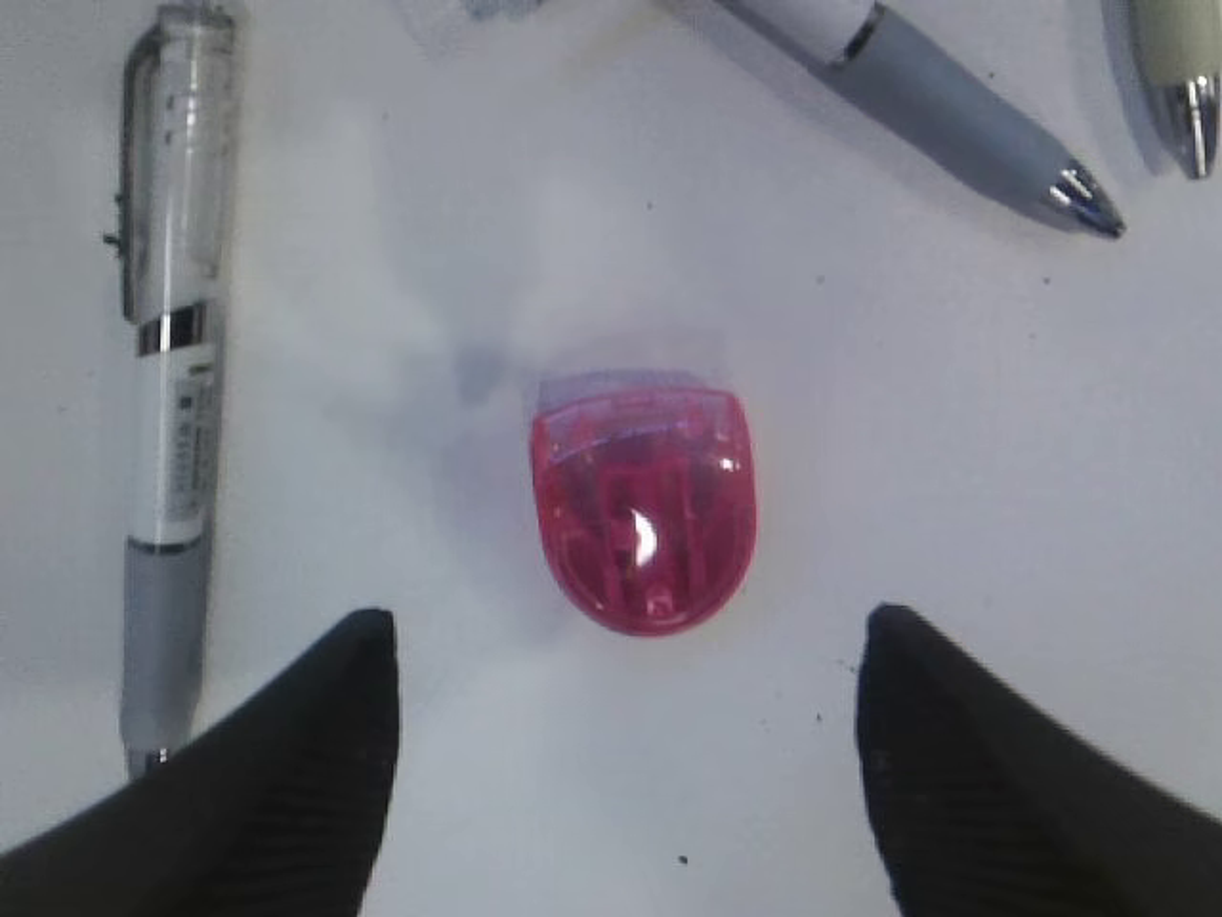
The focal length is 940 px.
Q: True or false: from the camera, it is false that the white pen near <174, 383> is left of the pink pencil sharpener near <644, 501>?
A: false
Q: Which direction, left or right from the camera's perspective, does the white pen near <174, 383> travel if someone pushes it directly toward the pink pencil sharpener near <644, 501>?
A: right
